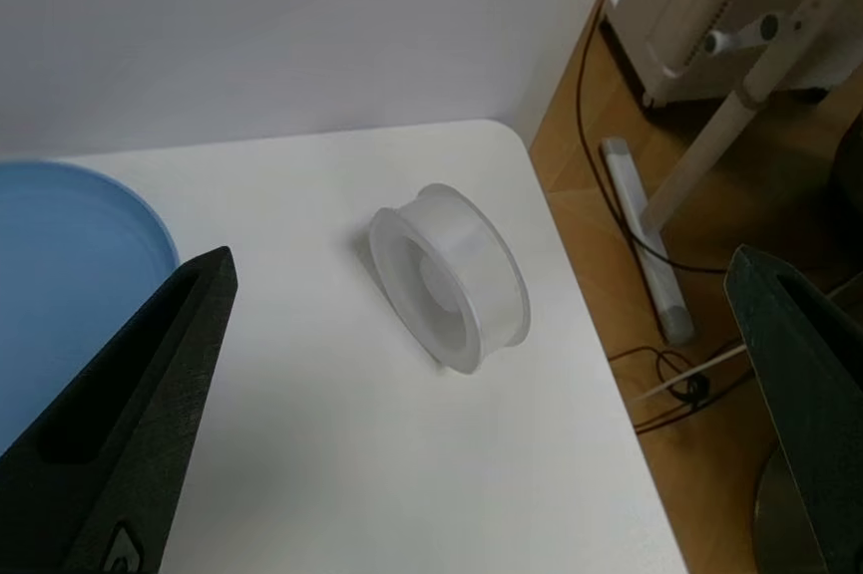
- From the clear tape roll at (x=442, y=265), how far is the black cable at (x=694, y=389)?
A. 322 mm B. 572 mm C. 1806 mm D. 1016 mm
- D
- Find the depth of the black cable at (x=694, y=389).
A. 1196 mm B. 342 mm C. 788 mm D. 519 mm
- A
